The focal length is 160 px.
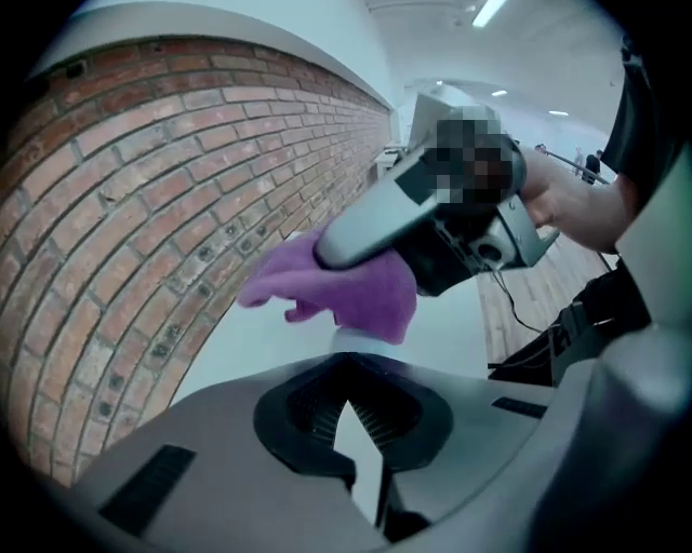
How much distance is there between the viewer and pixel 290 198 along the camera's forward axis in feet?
1.92

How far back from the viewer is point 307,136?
59.7 cm

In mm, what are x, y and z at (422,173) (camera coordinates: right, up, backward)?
(51, 68, -92)

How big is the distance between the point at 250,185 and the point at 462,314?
0.65 meters

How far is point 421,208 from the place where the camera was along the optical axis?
9.2 centimetres

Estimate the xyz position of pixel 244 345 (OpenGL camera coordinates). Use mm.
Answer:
(-230, -161, -330)

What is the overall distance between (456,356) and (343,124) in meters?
1.36

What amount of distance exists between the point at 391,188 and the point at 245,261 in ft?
1.57

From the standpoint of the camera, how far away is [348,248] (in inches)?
3.99

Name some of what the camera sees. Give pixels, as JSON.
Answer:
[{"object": "pale fan", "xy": [357, 341]}]

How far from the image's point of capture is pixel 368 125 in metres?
1.37

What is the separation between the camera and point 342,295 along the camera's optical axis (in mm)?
102

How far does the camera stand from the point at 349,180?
110.7 centimetres

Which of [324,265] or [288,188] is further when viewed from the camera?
[288,188]

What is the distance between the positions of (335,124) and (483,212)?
1.13 m

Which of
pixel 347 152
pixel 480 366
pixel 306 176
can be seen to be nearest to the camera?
pixel 480 366

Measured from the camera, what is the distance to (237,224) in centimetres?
40.2

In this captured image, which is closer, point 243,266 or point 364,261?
point 364,261
